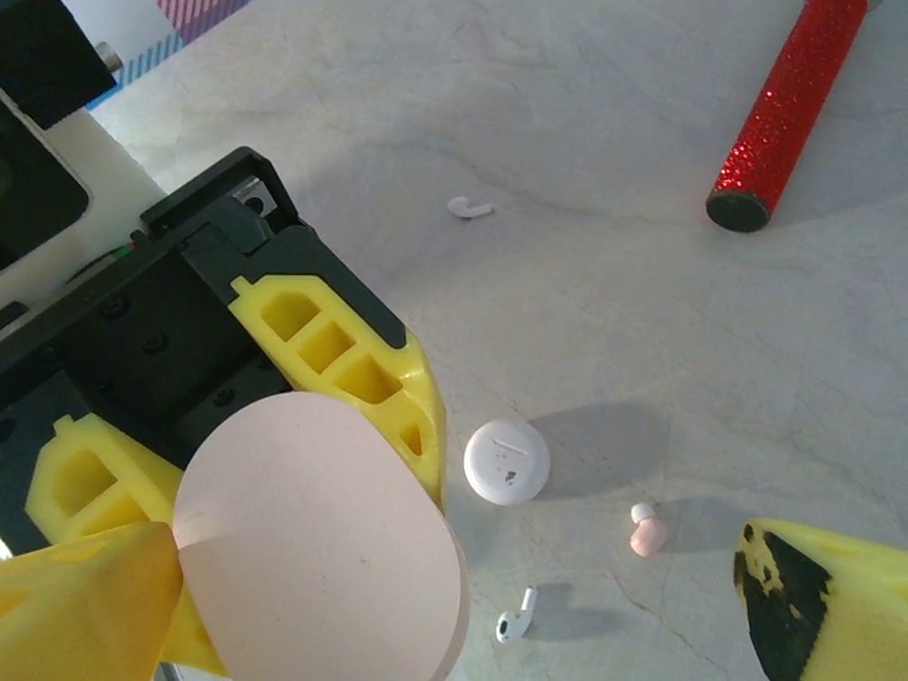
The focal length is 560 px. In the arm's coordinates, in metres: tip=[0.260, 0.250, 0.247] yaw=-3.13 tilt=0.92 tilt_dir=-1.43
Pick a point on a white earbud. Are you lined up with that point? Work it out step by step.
White earbud: at (512, 624)
Where the gripper would land, going straight down: (456, 552)
Offset right in the picture ~ -0.008 m, ignoring height (the point only appears right of the landing spot because of the viewpoint)
Offset up in the picture ~ -0.014 m
Picture right, in the arm's axes = (cos(yaw), sin(yaw)) = (cos(-3.13), sin(-3.13)) = (-1.000, -0.012)
Picture up, in the arm's axes = (-sin(yaw), cos(yaw)) = (0.012, -1.000)
Move = offset right * picture right + offset up * picture up = -0.008 * (-1.000, -0.012) + (-0.014) * (0.012, -1.000) = (0.008, 0.014) m
Goal = tip + move = (0.260, 0.250) + (0.008, 0.014) = (0.268, 0.264) m
Length of the move = sqrt(0.008**2 + 0.014**2) = 0.016 m
Lined up (within 0.02 m)? 0.016 < 0.02, so yes
